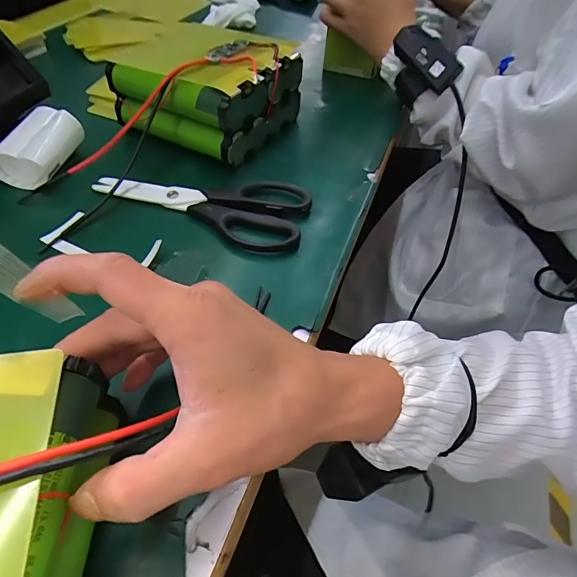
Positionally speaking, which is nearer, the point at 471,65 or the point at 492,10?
the point at 471,65

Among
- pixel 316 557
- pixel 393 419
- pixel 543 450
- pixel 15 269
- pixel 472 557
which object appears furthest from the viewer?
pixel 316 557

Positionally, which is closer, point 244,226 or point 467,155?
point 244,226

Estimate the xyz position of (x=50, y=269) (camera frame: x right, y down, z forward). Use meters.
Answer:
(-0.097, -0.008, 0.169)

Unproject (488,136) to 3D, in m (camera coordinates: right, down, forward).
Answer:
(0.188, -0.143, 0.393)

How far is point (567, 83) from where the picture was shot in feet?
1.086

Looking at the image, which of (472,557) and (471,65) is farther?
(471,65)

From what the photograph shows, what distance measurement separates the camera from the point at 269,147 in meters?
0.423

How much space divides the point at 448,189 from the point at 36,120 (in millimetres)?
491

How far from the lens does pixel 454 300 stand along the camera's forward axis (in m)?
0.578

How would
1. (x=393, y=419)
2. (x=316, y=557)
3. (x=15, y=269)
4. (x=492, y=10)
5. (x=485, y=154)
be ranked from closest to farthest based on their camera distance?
(x=15, y=269) < (x=393, y=419) < (x=316, y=557) < (x=485, y=154) < (x=492, y=10)

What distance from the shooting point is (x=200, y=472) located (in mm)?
153

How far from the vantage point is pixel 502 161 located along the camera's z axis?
1.257 feet

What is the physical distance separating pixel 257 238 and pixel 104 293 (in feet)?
0.621

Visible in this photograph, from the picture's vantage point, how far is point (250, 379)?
6.52 inches

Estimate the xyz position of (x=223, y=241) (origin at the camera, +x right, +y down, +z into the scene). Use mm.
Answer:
(-53, -38, 335)

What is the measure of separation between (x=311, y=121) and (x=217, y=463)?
404 millimetres

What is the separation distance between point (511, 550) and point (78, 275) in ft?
1.214

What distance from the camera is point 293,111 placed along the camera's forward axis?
17.81 inches

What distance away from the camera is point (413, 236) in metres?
0.596

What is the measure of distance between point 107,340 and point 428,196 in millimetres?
537

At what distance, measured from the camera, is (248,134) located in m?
0.394

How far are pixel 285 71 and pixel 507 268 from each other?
368 mm
